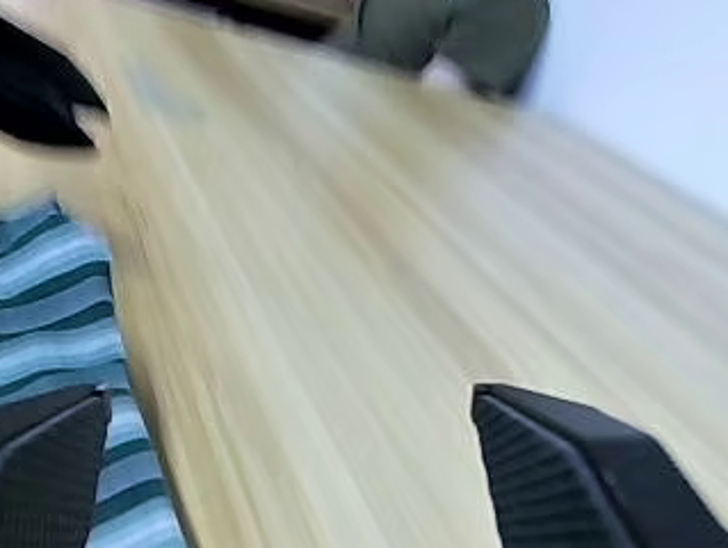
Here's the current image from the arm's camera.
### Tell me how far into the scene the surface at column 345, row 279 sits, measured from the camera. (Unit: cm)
The distance from the camera to the surface at column 345, row 279 is 40.3 cm.

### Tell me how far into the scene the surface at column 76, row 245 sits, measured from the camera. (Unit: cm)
The distance from the camera to the surface at column 76, row 245 is 29.3 cm.

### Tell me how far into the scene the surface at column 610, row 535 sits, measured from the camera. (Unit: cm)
The distance from the camera to the surface at column 610, row 535 is 6.5 cm.

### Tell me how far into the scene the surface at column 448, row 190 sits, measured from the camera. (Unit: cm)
The distance from the camera to the surface at column 448, row 190 is 61.7 cm.

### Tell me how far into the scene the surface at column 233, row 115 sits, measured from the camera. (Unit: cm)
The distance from the camera to the surface at column 233, row 115 is 60.8 cm.

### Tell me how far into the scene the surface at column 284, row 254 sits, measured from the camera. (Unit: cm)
The distance from the camera to the surface at column 284, row 254 is 40.4 cm.

